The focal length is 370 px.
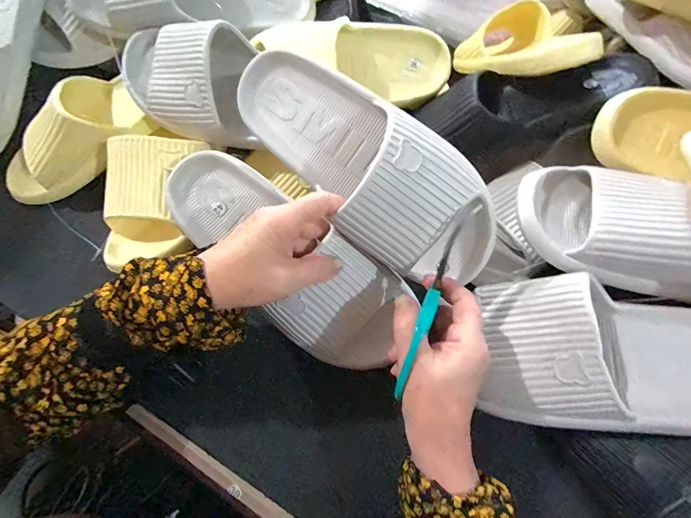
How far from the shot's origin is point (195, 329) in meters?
0.262

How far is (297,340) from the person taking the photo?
0.332 m

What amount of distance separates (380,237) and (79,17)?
1.421 ft

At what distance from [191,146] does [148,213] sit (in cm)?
8.1

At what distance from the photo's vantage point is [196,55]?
1.134ft

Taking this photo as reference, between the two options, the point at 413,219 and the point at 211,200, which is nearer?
the point at 413,219

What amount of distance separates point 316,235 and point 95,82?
0.357 metres

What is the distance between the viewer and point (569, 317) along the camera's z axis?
286 mm

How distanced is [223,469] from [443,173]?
0.339m

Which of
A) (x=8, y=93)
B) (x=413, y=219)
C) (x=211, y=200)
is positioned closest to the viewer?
(x=413, y=219)

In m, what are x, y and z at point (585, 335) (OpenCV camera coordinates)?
(0.180, 0.057, 0.276)

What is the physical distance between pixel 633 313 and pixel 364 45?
14.77 inches

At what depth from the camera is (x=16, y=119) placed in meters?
0.434

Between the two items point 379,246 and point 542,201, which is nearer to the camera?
point 379,246

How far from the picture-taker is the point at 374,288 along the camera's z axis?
32.2 cm

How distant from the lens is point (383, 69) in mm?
430

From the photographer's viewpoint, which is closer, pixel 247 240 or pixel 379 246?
pixel 247 240

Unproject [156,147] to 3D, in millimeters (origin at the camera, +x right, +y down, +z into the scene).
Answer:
(-189, -111, 367)

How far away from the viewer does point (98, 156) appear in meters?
0.414

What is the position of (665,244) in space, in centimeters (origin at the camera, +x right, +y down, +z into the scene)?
(24.0, -1.1, 27.6)

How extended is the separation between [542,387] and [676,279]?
13.7 centimetres

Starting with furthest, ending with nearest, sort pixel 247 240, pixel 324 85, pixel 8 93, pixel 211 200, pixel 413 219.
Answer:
1. pixel 8 93
2. pixel 211 200
3. pixel 324 85
4. pixel 413 219
5. pixel 247 240

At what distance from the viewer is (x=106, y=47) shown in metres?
0.448
